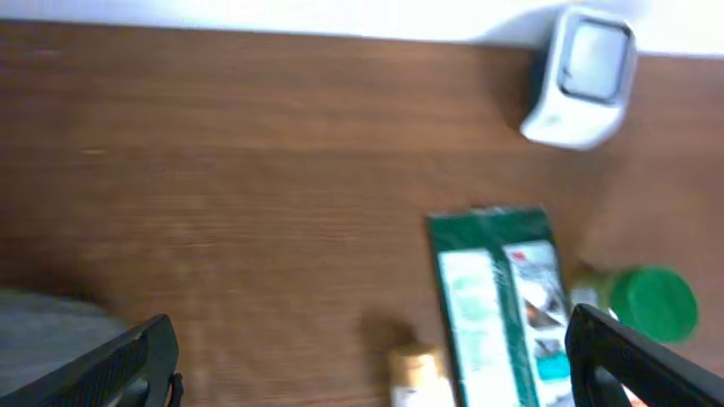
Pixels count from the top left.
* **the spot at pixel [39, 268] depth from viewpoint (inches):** 13.4
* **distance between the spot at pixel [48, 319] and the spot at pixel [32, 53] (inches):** 11.6
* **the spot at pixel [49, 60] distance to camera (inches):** 15.5
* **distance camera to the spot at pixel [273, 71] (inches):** 16.7
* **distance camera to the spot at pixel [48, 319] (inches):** 11.4
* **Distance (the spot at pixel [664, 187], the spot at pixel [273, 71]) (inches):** 19.5
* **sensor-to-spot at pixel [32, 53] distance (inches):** 15.5
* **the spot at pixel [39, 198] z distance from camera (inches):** 14.1
